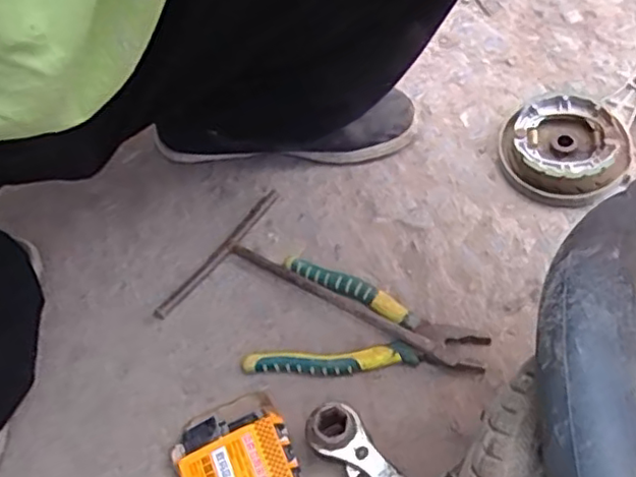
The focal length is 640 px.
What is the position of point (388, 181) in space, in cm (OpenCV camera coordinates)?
(7.0, -5.6, 62.3)

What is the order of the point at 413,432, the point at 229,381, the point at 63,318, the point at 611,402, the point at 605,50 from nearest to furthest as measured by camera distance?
the point at 611,402 < the point at 413,432 < the point at 229,381 < the point at 63,318 < the point at 605,50

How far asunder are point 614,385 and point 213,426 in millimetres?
323

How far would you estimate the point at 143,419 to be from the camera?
0.524 m

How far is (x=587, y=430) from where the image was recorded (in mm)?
243

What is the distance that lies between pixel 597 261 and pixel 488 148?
352mm

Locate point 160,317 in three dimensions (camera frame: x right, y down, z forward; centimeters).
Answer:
(-13.2, 6.8, 57.2)

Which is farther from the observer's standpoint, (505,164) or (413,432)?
(505,164)

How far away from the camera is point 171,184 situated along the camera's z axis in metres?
0.661

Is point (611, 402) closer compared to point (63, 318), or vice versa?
point (611, 402)

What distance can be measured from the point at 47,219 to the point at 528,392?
513mm

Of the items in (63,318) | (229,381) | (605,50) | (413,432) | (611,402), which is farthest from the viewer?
(605,50)

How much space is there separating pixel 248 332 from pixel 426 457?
0.595 ft

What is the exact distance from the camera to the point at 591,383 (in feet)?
0.827

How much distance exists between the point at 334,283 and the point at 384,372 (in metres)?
0.089

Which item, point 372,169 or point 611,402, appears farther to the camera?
point 372,169

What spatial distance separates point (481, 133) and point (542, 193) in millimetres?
104

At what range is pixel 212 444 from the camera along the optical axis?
1.575ft

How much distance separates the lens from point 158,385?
0.540 m

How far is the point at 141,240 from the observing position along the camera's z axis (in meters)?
0.627

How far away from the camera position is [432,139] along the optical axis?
0.644 m

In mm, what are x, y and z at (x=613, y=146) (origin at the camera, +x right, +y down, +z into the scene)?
(275, -86, 564)

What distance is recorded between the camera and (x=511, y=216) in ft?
1.898
